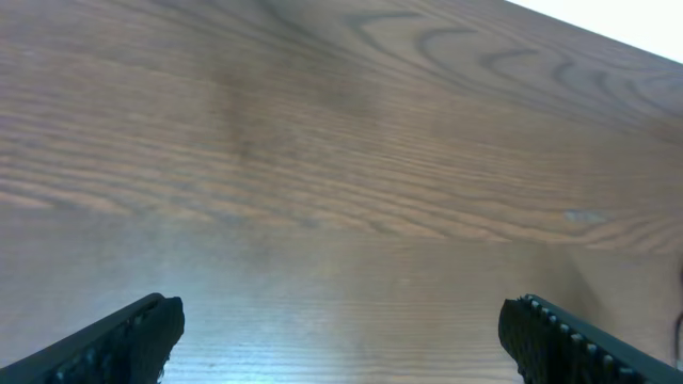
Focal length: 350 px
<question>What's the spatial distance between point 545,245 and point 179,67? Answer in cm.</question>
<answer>About 51.1 centimeters.</answer>
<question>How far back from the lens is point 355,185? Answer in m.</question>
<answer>The camera is 0.398 meters from point 355,185.</answer>
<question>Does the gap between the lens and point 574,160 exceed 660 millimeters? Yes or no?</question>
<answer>no</answer>
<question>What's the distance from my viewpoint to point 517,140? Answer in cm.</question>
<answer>The camera is 48.5 centimeters from point 517,140.</answer>
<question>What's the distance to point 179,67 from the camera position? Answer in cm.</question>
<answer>I'd estimate 34.6 centimeters.</answer>
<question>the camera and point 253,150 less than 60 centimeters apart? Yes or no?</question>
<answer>yes</answer>
